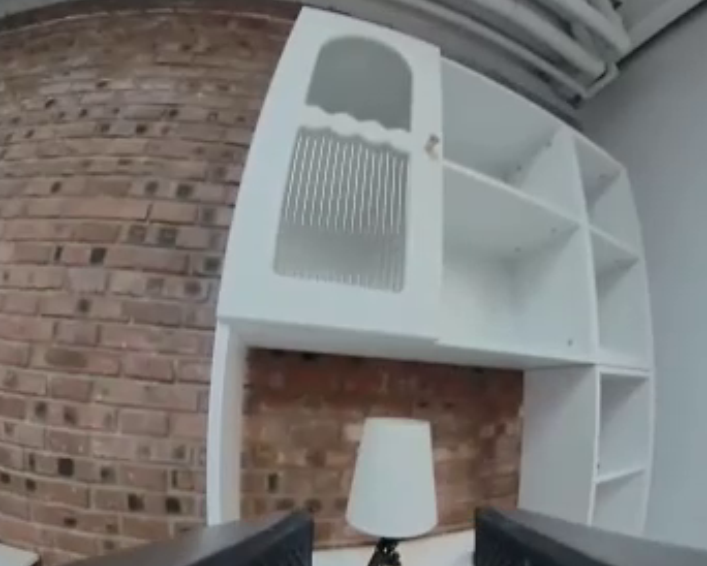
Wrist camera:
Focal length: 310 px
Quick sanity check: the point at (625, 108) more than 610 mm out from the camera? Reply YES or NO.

YES

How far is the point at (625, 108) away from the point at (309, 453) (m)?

about 1.93 m

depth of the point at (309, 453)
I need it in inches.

about 25 in

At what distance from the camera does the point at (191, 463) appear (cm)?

about 58 cm

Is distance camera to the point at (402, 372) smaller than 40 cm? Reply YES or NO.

NO

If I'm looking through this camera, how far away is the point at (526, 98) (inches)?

about 51 in

